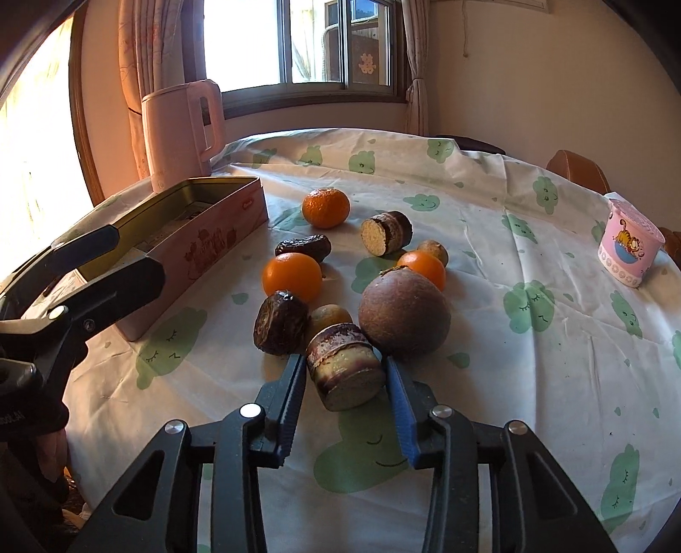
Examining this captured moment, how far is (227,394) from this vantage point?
0.124 meters

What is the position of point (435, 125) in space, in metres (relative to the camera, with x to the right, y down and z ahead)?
(0.883, -1.605, 2.015)

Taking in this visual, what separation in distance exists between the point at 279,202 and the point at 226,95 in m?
1.167

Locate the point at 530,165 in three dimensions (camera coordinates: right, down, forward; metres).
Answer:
(0.293, -0.200, 0.296)

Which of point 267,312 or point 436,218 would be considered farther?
point 436,218

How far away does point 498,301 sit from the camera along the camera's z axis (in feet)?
0.548

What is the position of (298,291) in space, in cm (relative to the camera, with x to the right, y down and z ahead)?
(-2.8, -0.1, 15.9)

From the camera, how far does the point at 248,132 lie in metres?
1.091

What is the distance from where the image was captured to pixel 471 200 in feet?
1.006

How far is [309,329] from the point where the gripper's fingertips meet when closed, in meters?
0.027

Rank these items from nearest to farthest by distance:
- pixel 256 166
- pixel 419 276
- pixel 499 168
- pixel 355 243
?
pixel 419 276 < pixel 355 243 < pixel 499 168 < pixel 256 166

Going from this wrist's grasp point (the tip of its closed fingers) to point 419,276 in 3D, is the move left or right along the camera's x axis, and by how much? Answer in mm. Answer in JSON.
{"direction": "right", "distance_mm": 36}

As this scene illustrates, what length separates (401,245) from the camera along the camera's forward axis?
207mm

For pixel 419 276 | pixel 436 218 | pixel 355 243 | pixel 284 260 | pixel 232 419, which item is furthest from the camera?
pixel 436 218

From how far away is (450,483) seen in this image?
0.152 feet

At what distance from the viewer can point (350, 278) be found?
192 mm

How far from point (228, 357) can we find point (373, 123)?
2068mm

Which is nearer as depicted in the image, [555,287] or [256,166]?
[555,287]

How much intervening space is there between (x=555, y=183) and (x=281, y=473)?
0.458 meters

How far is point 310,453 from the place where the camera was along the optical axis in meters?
0.102

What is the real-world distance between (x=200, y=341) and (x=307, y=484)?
0.110m

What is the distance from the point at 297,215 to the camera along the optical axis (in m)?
0.270

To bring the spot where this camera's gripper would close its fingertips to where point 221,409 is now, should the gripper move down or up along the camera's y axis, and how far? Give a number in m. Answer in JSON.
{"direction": "down", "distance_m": 0.025}

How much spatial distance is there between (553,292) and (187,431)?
0.840 ft

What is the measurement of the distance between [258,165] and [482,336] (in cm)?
43.1

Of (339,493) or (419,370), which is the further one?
(419,370)

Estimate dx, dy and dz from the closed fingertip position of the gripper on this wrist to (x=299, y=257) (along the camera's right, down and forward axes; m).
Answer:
(-0.029, -0.059, 0.035)
